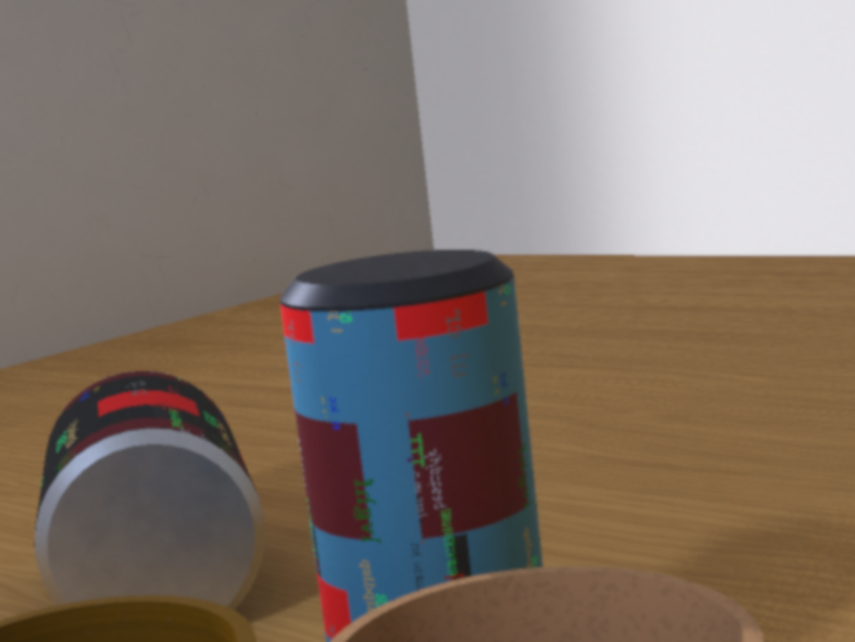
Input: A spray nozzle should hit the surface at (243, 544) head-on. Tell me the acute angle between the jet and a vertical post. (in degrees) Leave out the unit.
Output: 90
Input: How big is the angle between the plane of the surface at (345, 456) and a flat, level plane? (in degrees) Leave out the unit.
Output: 90
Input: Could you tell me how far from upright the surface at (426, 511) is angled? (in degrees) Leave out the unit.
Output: 0
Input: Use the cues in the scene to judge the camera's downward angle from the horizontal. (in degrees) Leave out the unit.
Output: 10
